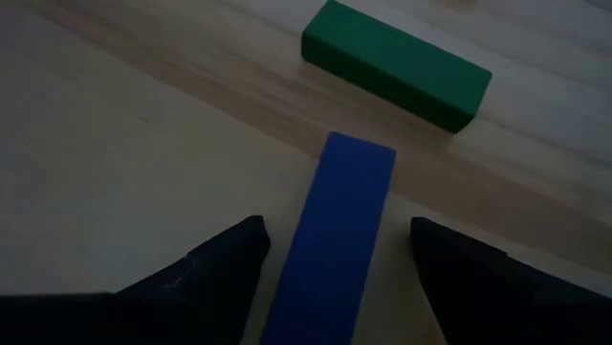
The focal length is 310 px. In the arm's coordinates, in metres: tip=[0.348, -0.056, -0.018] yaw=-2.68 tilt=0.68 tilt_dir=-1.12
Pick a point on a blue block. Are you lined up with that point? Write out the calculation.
Blue block: at (340, 220)
Spot straight below the gripper: (338, 226)
Gap right in the image ≈ -0.001 m
Gap up in the image ≈ -0.002 m
Image right, in the arm's axes = (cos(yaw), sin(yaw)) = (cos(-2.68), sin(-2.68)) = (-0.895, -0.445)
Image up, in the arm's axes = (-sin(yaw), cos(yaw)) = (0.445, -0.895)
Move = gap right × image right + gap up × image up = -0.001 × (-0.895, -0.445) + (-0.002) × (0.445, -0.895) = (0.000, 0.002) m
Target = tip + move = (0.348, -0.056) + (0.000, 0.002) = (0.348, -0.054) m
Distance to move = √(0.000² + 0.002²) = 0.002 m
Lined up (within 0.02 m)? 0.002 < 0.02, so yes
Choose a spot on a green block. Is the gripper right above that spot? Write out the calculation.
Green block: at (397, 62)
Spot straight below the gripper: (338, 226)
Gap right in the image ≈ 0.021 m
Gap up in the image ≈ 0.056 m
Image right, in the arm's axes = (cos(yaw), sin(yaw)) = (cos(-2.68), sin(-2.68)) = (-0.895, -0.445)
Image up, in the arm's axes = (-sin(yaw), cos(yaw)) = (0.445, -0.895)
Move = gap right × image right + gap up × image up = 0.021 × (-0.895, -0.445) + 0.056 × (0.445, -0.895) = (0.006, -0.059) m
Target = tip + move = (0.348, -0.056) + (0.006, -0.059) = (0.354, -0.115) m
Distance to move = √(0.006² + (-0.059)²) = 0.059 m
Lined up (within 0.02 m)? 0.059 ≥ 0.02, so no
